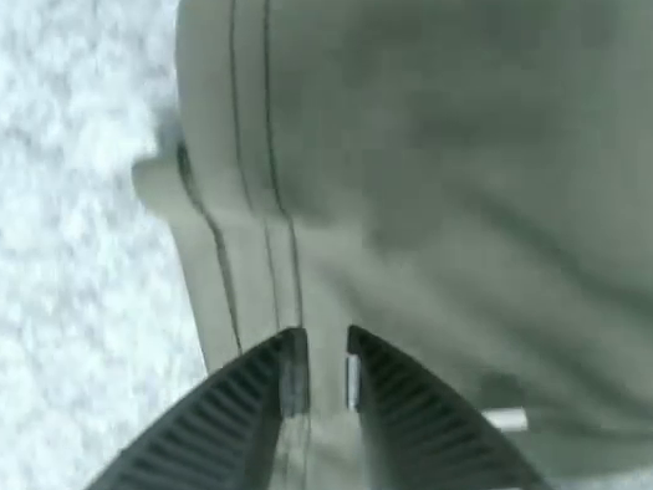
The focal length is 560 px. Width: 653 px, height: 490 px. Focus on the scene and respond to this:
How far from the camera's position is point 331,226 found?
160mm

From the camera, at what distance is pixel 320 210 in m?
0.158

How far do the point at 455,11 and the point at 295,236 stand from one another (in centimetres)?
7.3

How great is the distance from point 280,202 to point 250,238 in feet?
0.050

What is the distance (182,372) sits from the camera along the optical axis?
0.605 feet

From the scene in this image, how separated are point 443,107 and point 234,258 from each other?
0.073 metres

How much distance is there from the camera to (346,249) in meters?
0.164

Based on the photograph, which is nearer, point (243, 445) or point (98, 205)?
point (243, 445)

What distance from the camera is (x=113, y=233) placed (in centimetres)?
16.2

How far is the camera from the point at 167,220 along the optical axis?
0.158 m

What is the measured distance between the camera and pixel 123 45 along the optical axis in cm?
14.0

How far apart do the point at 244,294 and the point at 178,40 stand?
0.242 ft

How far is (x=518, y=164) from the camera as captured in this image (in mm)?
155

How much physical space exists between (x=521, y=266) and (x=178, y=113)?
0.354 ft

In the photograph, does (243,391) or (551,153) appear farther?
(551,153)

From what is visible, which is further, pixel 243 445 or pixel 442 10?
pixel 442 10

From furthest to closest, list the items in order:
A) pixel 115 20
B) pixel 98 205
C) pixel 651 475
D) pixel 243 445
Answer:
pixel 651 475
pixel 98 205
pixel 115 20
pixel 243 445

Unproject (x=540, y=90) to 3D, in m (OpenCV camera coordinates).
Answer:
(0.056, -0.040, 0.146)

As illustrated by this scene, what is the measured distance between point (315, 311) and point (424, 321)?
35 mm

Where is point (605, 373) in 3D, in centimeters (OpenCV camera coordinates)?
(9.1, 4.2, 18.1)

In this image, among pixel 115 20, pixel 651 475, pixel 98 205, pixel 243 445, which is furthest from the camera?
pixel 651 475

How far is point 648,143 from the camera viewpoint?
0.152 metres

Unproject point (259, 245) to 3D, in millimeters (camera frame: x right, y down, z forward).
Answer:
(-20, 0, 165)
